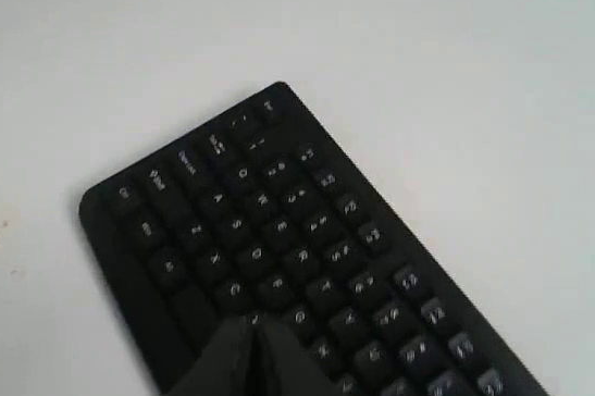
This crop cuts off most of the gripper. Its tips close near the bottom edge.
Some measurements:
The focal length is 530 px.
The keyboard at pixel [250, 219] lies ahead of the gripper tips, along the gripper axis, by 16.3cm.
